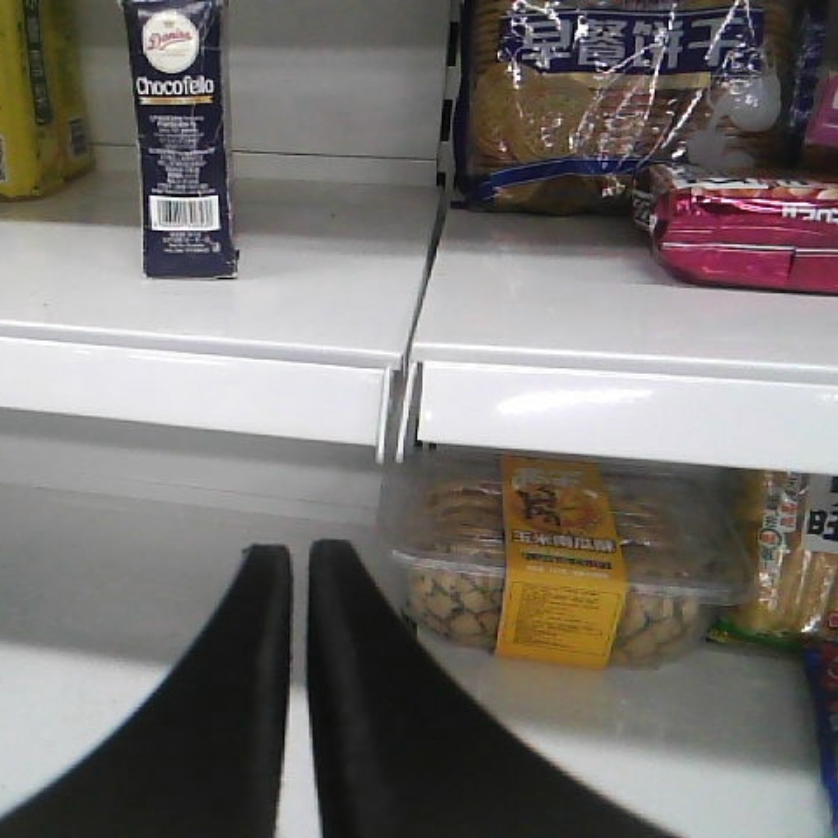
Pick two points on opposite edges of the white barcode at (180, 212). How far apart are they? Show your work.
Real span ≈ 3.0 cm
Edge pixels: (151, 212), (217, 212)
Apparent span = 217 - 151 = 66 px
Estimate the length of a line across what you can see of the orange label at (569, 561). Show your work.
Real span ≈ 7.3 cm
Edge pixels: (507, 559), (626, 564)
Apparent span = sqrt((626 - 507)^2 + (564 - 559)^2) = 119 px
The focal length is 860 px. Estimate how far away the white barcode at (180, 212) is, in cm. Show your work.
Distance from the camera = focal length * real span / apparent span = 860 * 3.0 / 66 = 39.1 cm
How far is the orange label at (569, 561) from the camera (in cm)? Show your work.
Distance from the camera = focal length * real span / apparent span = 860 * 7.3 / 119 = 52.8 cm
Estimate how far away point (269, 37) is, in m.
0.61
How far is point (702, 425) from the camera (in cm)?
27.8
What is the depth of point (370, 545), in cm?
72.4
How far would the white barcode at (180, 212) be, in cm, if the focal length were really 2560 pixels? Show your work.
Distance from the camera = focal length * real span / apparent span = 2560 * 3.0 / 66 = 116.4 cm
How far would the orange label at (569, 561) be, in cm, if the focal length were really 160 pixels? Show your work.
Distance from the camera = focal length * real span / apparent span = 160 * 7.3 / 119 = 9.8 cm
